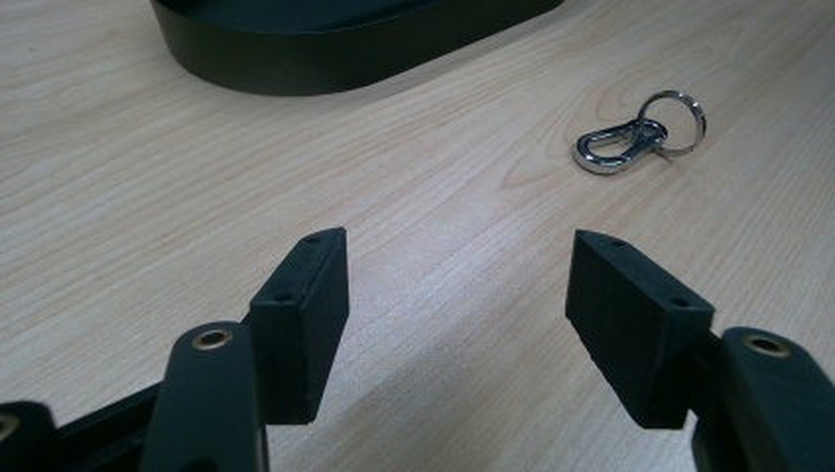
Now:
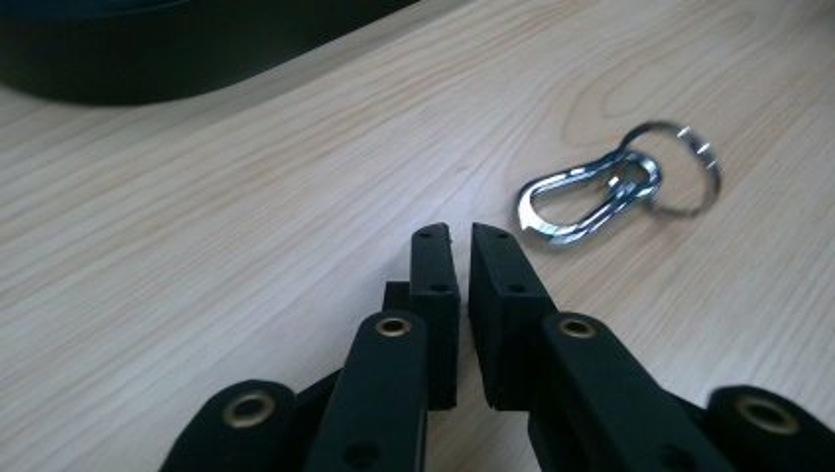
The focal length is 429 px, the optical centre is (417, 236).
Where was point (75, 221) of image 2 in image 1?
[291, 156]
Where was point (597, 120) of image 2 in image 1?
[618, 107]
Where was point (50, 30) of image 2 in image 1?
[279, 41]
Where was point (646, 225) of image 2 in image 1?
[661, 162]
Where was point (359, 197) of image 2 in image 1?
[473, 146]
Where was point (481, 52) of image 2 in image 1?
[533, 68]
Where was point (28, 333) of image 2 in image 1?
[283, 213]
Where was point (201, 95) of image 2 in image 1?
[352, 89]
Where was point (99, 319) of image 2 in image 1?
[325, 206]
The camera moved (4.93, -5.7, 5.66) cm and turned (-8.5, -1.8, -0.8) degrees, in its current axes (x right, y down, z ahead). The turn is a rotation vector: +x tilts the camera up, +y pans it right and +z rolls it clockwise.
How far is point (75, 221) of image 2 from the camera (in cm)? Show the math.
Same point in image 1: (291, 156)
Lens distortion: small
Without the rotation = (291, 156) rotated by (8.5, 1.8, 0.8) degrees = (302, 87)
Parallax in x = 302 - 75 = 227 px
Pixels from centre = 302 - 417 = -115 px
Depth = (focal length * move right - pixels from centre * move ahead) / parallax = (429 * 4.93 - (-115) * 5.66) / 227 = (2114.97 - (-650.9)) / 227 = 2765.87 / 227 = 12.2 cm
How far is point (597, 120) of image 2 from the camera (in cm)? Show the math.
Same point in image 1: (618, 107)
Lens distortion: small
Without the rotation = (618, 107) rotated by (8.5, 1.8, 0.8) degrees = (650, 34)
Parallax in y = 34 - 120 = -86 px
Pixels from centre = 34 - 236 = -202 px
Depth = (focal length * move down - pixels from centre * move ahead) / parallax = (429 * (-5.7) - (-202) * 5.66) / (-86) = (-2445.3 - (-1143.32)) / (-86) = -1301.98 / (-86) = 15.1 cm
